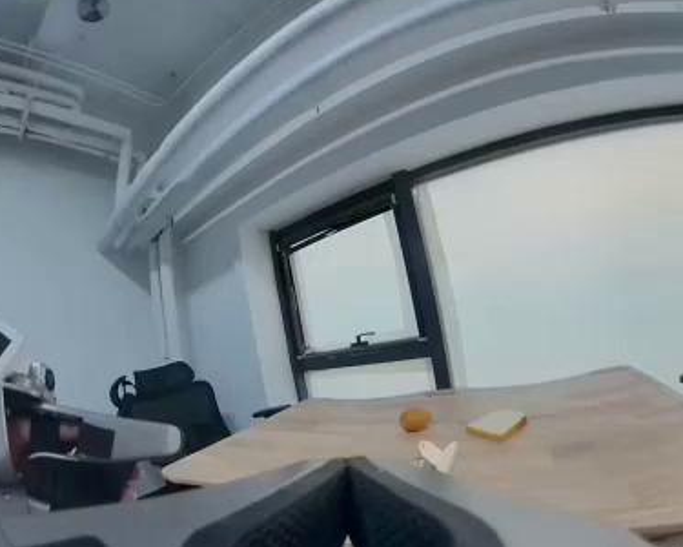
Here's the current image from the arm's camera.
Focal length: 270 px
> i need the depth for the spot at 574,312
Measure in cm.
100.5
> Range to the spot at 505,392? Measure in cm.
77.5
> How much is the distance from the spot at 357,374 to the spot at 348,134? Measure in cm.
127.7
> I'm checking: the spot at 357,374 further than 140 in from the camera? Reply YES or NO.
NO
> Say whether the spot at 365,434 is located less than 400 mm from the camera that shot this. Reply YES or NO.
NO
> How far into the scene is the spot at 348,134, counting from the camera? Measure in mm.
1296
